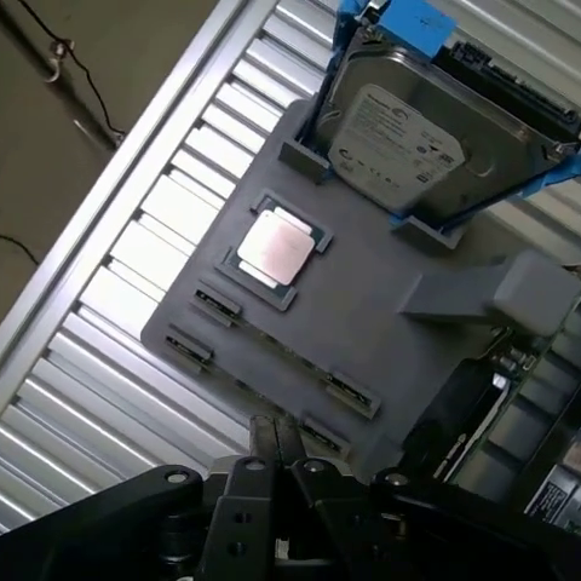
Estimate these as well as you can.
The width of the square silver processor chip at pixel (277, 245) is 4.3 cm.
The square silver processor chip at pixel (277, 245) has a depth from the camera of 32.0 cm.
